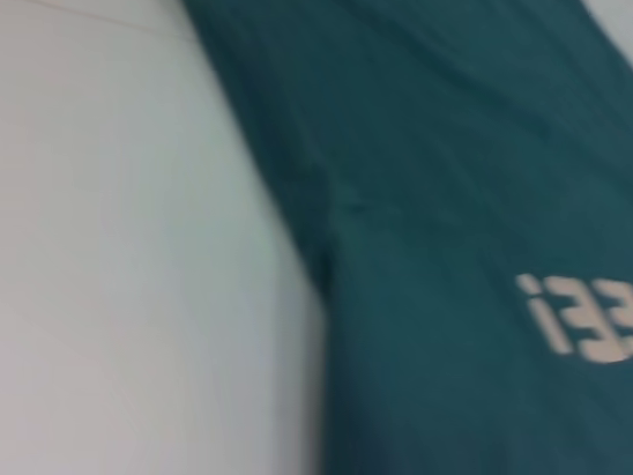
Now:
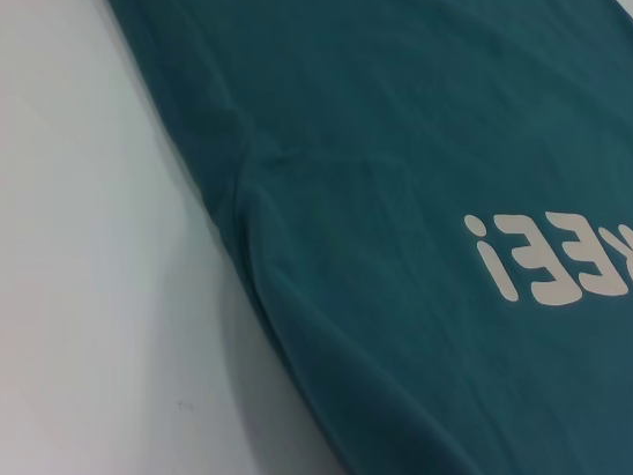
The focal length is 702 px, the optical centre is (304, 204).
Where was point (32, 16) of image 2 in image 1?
[155, 75]
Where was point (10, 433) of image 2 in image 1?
[139, 410]
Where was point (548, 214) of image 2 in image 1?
[596, 280]
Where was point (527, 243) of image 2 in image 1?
[577, 304]
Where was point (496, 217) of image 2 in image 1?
[548, 279]
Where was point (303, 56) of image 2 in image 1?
[376, 124]
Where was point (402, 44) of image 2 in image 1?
[462, 121]
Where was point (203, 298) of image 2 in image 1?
[293, 319]
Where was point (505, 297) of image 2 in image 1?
[557, 350]
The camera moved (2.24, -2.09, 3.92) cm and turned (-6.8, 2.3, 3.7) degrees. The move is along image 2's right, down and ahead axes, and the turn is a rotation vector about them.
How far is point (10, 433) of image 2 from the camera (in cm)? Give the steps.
In image 1: (139, 410)
Lens distortion: small
Corrected for the turn = (139, 410) rotated by (6.8, -2.3, -3.7) degrees = (125, 335)
Parallax in x = 125 - 10 = 115 px
Pixels from centre = 125 - 304 = -179 px
Depth = (focal length * move right - pixels from centre * move ahead) / parallax = (702 * 2.24 - (-179) * 3.92) / 115 = (1572.48 - (-701.68)) / 115 = 2274.16 / 115 = 19.8 cm
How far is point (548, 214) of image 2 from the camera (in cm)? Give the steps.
In image 1: (596, 280)
Lens distortion: small
Corrected for the turn = (596, 280) rotated by (6.8, -2.3, -3.7) degrees = (564, 178)
Parallax in y = 178 - 214 = -36 px
Pixels from centre = 178 - 204 = -26 px
Depth = (focal length * move down - pixels from centre * move ahead) / parallax = (702 * (-2.09) - (-26) * 3.92) / (-36) = (-1467.18 - (-101.92)) / (-36) = -1365.26 / (-36) = 37.9 cm
